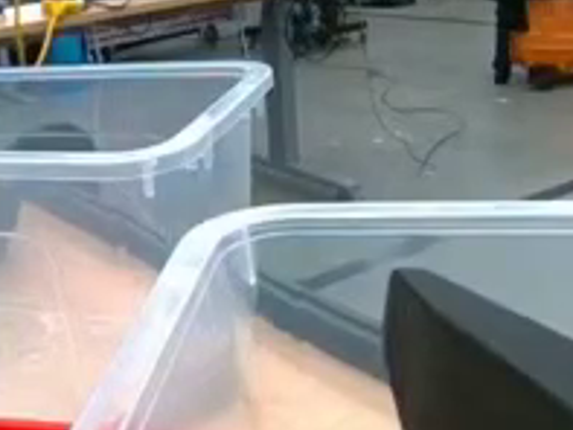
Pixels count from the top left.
depth at the spot at pixel (x=164, y=303) - 25.5 centimetres
depth at the spot at pixel (x=461, y=393) - 9.4 centimetres
depth at the spot at pixel (x=213, y=289) - 28.3 centimetres
depth at the spot at pixel (x=33, y=21) - 227.4 centimetres
depth at the spot at pixel (x=21, y=361) - 42.9 centimetres
depth at the spot at pixel (x=106, y=13) - 237.1 centimetres
true distance the spot at pixel (x=21, y=361) to the spot at pixel (x=164, y=303) - 20.1 centimetres
camera-to-spot at pixel (x=114, y=138) distance - 54.9 centimetres
